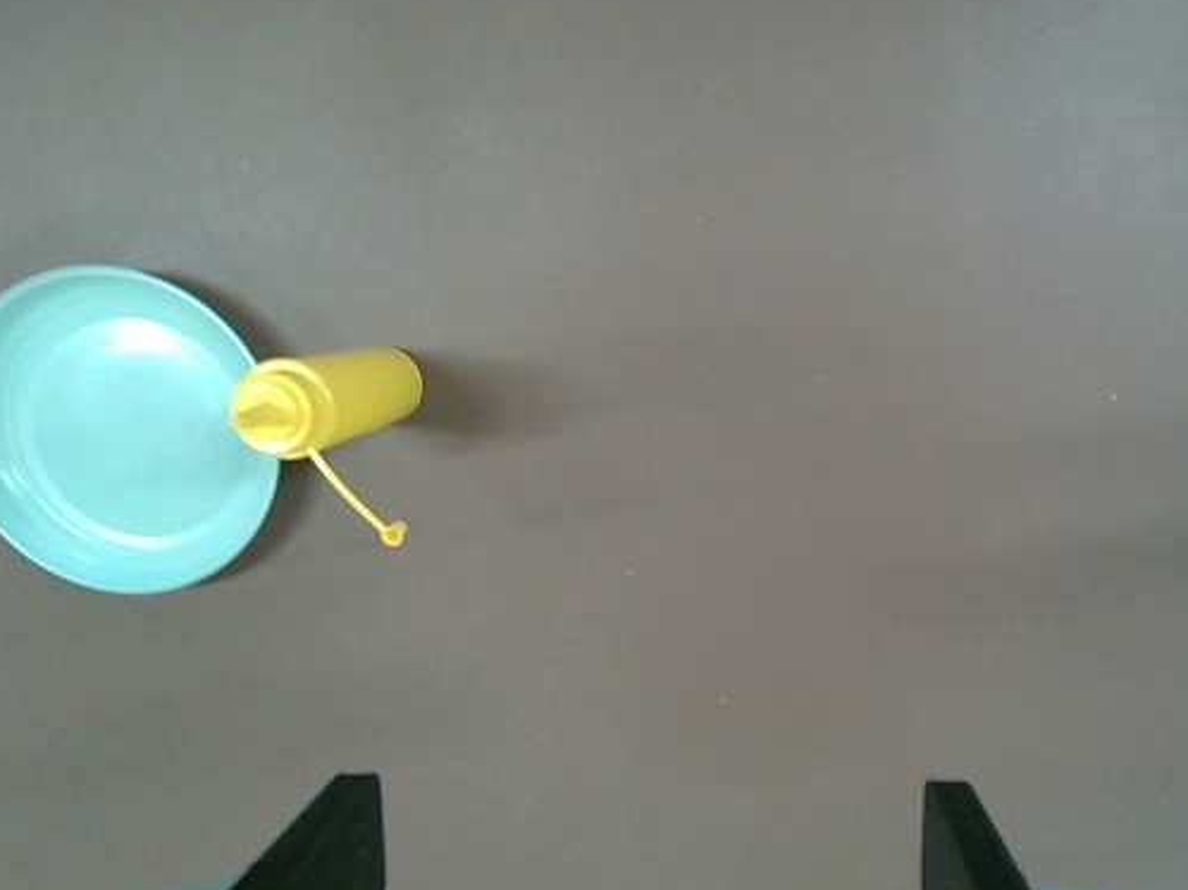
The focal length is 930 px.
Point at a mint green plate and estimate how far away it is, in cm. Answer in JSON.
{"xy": [103, 459], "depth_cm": 57.4}
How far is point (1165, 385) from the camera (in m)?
0.57
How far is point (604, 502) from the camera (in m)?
0.58
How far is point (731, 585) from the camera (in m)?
0.59
